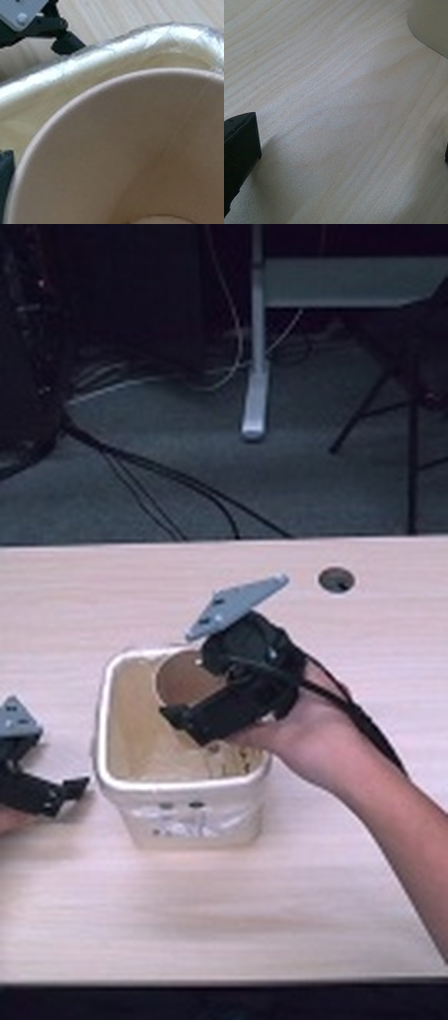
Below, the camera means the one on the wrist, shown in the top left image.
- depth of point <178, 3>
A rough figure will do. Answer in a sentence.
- The picture puts point <178, 3> at a depth of 43 centimeters.
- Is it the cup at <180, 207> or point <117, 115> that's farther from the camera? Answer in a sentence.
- Ranking the cup at <180, 207> and point <117, 115> by depth, the farther comes out as the cup at <180, 207>.
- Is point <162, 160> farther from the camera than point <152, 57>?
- No
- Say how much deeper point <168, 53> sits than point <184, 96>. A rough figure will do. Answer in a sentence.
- Point <168, 53> is more remote from the camera than point <184, 96> by 9 centimeters.
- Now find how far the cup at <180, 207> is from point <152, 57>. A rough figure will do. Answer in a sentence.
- The estimated distance from the cup at <180, 207> to point <152, 57> is 7 centimeters.
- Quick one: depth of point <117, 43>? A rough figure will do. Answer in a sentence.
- Measured from the camera, point <117, 43> is 18 centimeters away.
